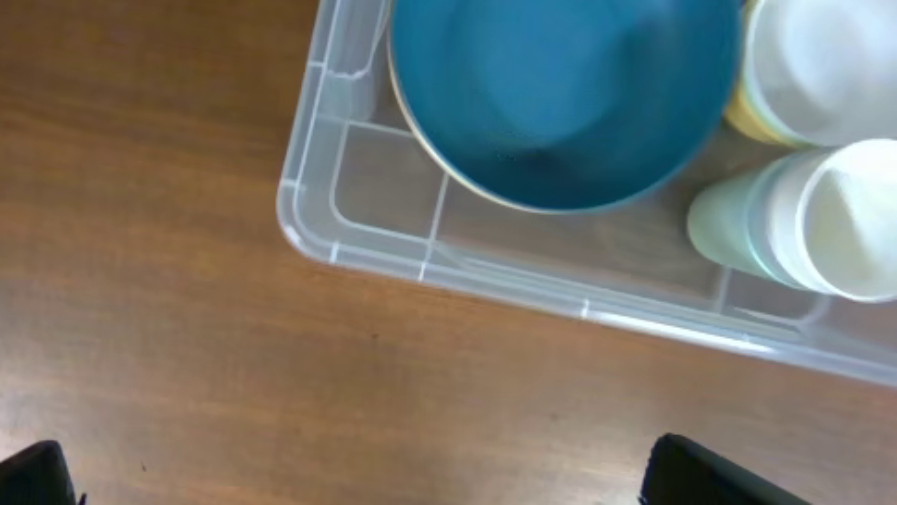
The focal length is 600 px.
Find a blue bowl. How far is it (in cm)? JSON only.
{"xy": [563, 36], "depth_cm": 38.6}
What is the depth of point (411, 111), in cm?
33.7
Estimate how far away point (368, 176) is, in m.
0.412
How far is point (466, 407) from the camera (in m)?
0.423
